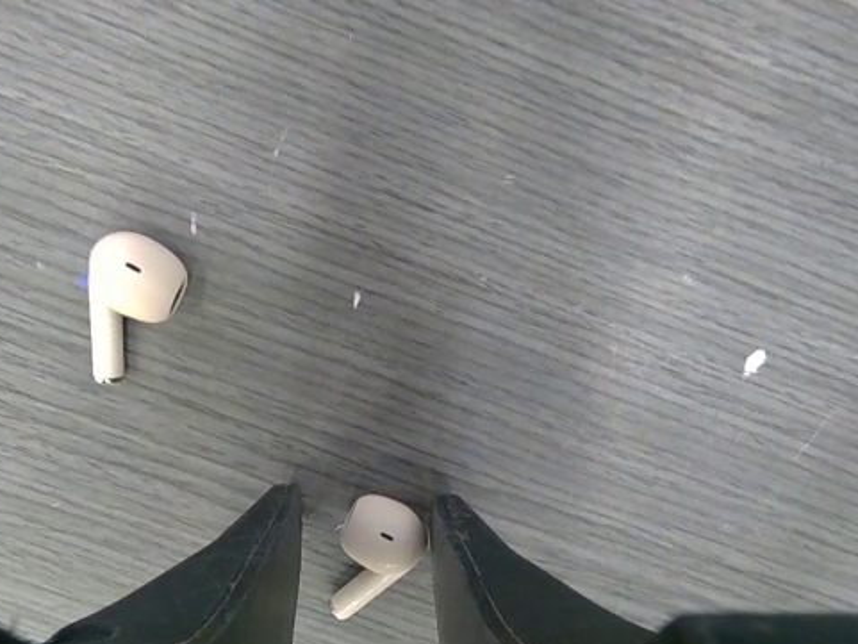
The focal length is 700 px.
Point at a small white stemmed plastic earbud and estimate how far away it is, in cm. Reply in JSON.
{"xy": [382, 530], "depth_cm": 14.6}
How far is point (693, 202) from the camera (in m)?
0.129
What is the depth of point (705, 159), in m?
0.127
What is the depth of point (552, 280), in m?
0.135
